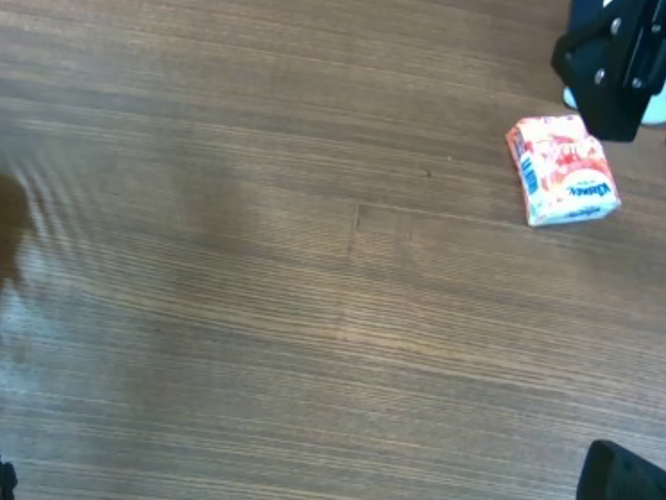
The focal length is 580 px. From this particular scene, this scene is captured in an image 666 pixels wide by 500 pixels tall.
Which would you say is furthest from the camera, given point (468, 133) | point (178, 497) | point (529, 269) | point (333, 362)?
point (468, 133)

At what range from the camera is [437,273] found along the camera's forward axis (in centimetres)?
38.5

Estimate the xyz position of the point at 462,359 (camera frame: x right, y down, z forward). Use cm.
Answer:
(8.0, 6.8, 36.7)

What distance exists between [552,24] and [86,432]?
45.4 centimetres

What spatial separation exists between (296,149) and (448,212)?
0.368 feet

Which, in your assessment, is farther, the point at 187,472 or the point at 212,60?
the point at 212,60

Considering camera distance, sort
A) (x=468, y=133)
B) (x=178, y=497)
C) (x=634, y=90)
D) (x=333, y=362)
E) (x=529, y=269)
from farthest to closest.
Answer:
(x=468, y=133), (x=529, y=269), (x=333, y=362), (x=178, y=497), (x=634, y=90)

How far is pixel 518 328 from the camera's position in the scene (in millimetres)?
382

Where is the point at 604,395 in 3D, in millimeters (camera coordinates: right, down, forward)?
(171, 92, 376)

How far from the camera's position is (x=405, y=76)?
0.439m

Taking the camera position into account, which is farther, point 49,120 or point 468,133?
point 468,133

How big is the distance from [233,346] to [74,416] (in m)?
0.098

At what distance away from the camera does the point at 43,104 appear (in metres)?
0.379

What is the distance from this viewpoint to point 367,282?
0.374 metres

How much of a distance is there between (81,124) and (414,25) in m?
0.258

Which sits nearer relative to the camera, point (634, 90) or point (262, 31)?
point (634, 90)

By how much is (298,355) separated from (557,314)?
6.85 inches

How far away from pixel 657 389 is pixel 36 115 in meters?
0.444

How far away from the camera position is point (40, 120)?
1.229 ft

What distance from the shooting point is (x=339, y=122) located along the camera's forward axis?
0.414 m

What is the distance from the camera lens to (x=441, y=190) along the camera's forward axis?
0.408m

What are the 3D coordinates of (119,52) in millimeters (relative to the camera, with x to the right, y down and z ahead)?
(-152, -139, 404)

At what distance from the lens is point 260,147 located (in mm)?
396
